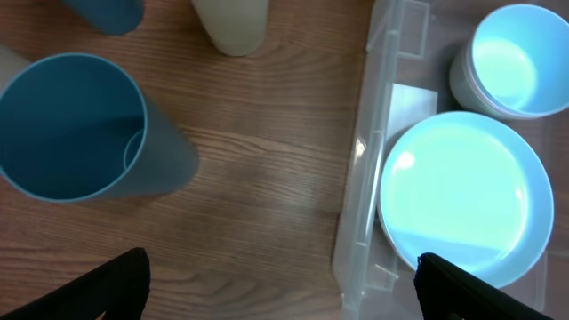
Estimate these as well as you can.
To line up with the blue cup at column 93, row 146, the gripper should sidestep left.
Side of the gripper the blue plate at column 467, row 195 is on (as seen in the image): right
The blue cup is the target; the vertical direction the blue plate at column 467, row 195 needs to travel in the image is up.
